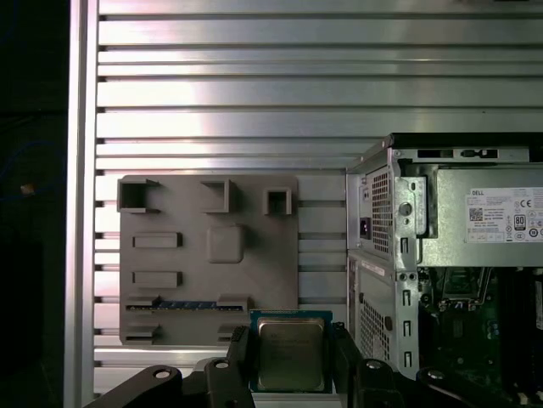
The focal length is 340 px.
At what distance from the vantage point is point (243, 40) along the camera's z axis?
0.427 m

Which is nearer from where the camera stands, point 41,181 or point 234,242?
point 234,242

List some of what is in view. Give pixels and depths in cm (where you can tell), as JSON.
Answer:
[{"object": "cpu", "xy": [290, 353], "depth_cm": 14.4}, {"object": "grey power-supply box", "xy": [492, 213], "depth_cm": 25.8}, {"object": "grey-purple fixture plate", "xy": [207, 255]}, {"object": "thin card", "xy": [187, 304], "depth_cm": 39.8}]

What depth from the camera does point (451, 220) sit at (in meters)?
0.258

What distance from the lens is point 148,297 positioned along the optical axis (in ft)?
1.330

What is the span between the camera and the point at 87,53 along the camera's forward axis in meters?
0.427

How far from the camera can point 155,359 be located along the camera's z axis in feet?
1.350

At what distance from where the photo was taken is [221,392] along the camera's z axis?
90 millimetres

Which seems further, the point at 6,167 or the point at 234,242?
the point at 6,167

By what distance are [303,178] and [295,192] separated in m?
0.021

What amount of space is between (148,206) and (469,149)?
34.5 cm

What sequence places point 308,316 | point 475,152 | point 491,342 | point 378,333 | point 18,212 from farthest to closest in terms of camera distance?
point 18,212
point 491,342
point 378,333
point 475,152
point 308,316

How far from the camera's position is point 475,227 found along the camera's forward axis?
0.846 ft

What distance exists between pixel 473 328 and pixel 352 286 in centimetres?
15.6

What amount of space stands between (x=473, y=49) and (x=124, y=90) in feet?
1.472

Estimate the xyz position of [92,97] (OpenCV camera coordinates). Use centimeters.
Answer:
(-22.9, -14.1, 42.4)

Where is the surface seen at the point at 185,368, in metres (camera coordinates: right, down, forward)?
(-0.106, 0.196, 0.408)

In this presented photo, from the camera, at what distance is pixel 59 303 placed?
125.3 cm
